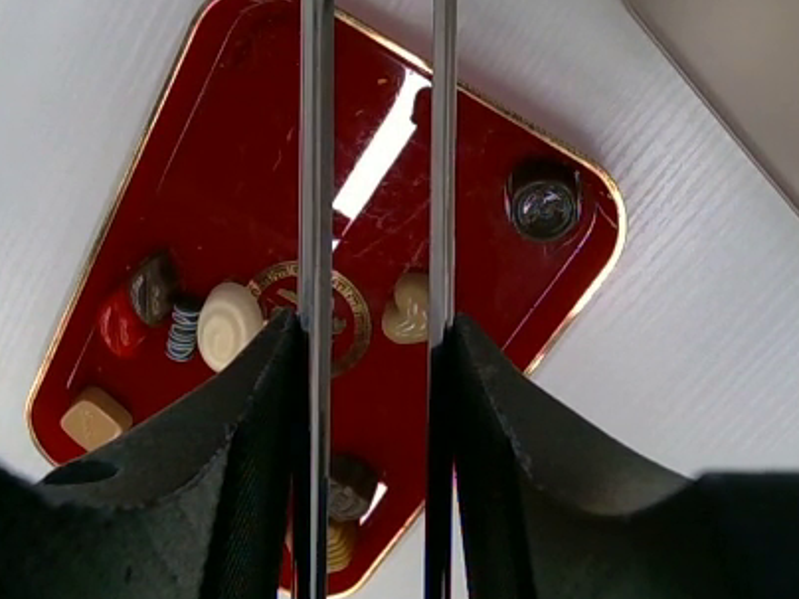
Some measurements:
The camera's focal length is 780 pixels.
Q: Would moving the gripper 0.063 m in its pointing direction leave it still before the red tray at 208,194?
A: yes
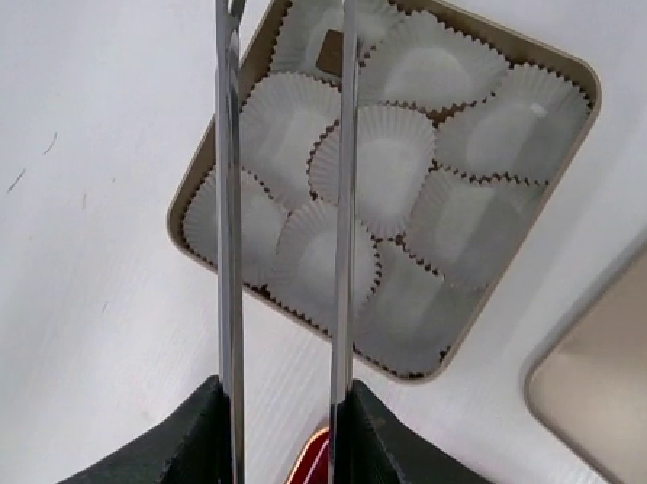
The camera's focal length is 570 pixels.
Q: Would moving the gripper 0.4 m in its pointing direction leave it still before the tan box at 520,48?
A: no
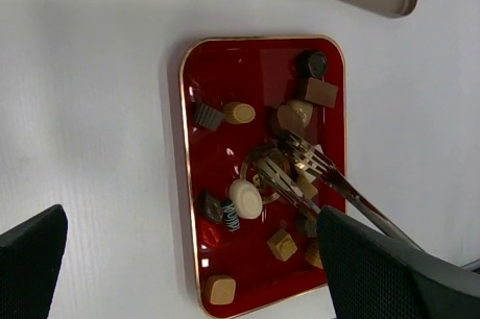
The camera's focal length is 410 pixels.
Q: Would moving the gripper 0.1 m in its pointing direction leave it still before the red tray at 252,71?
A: yes
